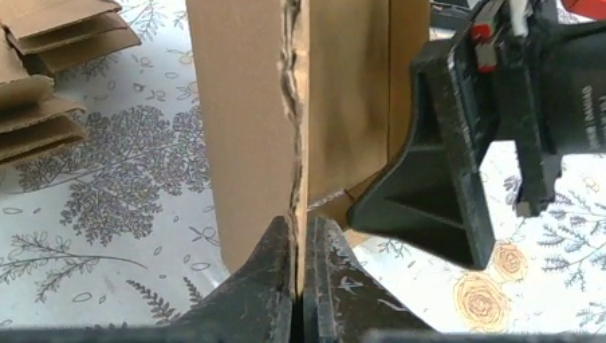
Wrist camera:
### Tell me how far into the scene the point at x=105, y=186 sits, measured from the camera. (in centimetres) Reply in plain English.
Its depth is about 31.7 centimetres.

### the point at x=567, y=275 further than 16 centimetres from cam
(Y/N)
Y

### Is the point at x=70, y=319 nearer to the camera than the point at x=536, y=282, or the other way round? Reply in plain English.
Looks like the point at x=70, y=319.

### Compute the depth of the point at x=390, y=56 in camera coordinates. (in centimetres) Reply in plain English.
Looks like 30.6 centimetres.

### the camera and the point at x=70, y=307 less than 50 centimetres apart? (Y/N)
Y

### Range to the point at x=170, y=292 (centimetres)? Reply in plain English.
Its depth is about 29.5 centimetres.

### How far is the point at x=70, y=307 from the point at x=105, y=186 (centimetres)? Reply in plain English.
Somewhere around 6.9 centimetres.

